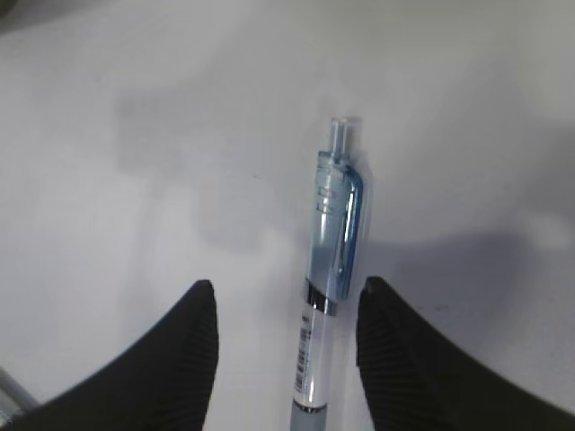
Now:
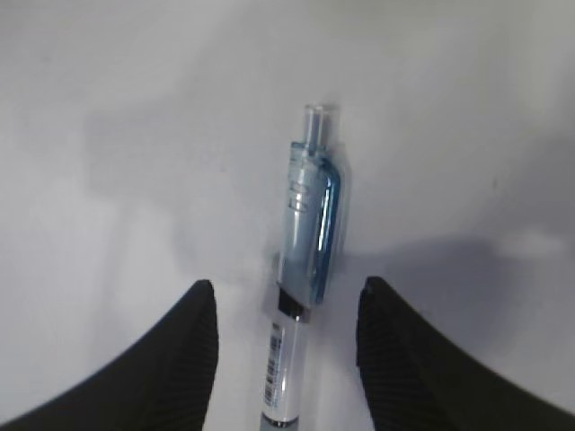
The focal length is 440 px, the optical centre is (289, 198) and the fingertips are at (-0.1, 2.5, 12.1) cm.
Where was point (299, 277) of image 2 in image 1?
[327, 274]
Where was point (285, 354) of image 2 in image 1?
[314, 345]
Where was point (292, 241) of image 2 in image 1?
[319, 241]
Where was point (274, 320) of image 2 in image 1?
[303, 312]
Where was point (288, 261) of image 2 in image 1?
[316, 259]
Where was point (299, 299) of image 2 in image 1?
[327, 294]
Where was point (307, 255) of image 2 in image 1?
[334, 253]
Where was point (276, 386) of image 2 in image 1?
[306, 374]
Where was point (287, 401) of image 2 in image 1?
[317, 389]
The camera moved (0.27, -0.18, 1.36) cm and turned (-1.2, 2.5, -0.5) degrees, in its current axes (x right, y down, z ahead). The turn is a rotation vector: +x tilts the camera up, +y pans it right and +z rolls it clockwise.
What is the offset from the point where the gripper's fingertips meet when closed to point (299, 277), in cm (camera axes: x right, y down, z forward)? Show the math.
In image 1: (327, 274)
Lens distortion: small, but the shift is too small to rely on once the turn is undone
Depth ≈ 13.0 cm
Right of the camera = (x - centre x) * depth / focal length = (299 - 289) * 13.0 / 440 = 0.3 cm
Down from the camera = (y - centre y) * depth / focal length = (277 - 198) * 13.0 / 440 = 2.3 cm
Offset = (right, down, depth) - fingertips = (0.3, 2.3, 13.0) - (-0.1, 2.5, 12.1) = (0.4, -0.2, 0.9) cm
Between the fingers? maybe
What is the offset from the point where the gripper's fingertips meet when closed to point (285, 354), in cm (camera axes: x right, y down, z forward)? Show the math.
In image 1: (314, 345)
Lens distortion: small
Without the rotation = (314, 345) rotated by (1.2, -2.5, 0.5) degrees = (293, 335)
Disparity in y = 335 - 354 = -19 px
Pixels from centre = 335 - 198 = 137 px
Depth = (focal length * move down - pixels from centre * move ahead) / disparity = (440 * (-0.18) - 137 * 1.36) / (-19) = (-79.2 - 186.32) / (-19) = -265.52 / (-19) = 14.0 cm
Right of the camera = (x - centre x) * depth / focal length = (285 - 289) * 14.0 / 440 = -0.1 cm
Down from the camera = (y - centre y) * depth / focal length = (354 - 198) * 14.0 / 440 = 5.0 cm
Offset = (right, down, depth) - fingertips = (-0.1, 5.0, 14.0) - (-0.1, 2.5, 12.1) = (0.0, 2.5, 1.9) cm
Between the fingers? no
